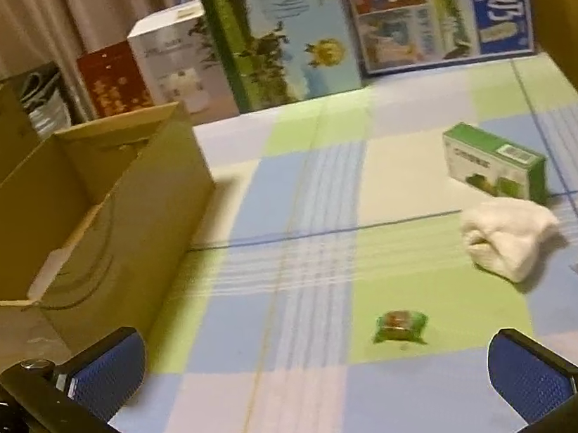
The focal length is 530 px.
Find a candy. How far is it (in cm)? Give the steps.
Position in the image: (400, 327)
Edge pixels: (376, 326), (426, 326)
Size in the image = 426 − 376 = 50 px
Actual size ≈ 4.1 cm
Depth = focal length × actual size / size in the image = 530 × 4.1 / 50 = 43.5 cm
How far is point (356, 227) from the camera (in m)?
0.55
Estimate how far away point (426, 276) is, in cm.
46.4
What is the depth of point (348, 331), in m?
0.44
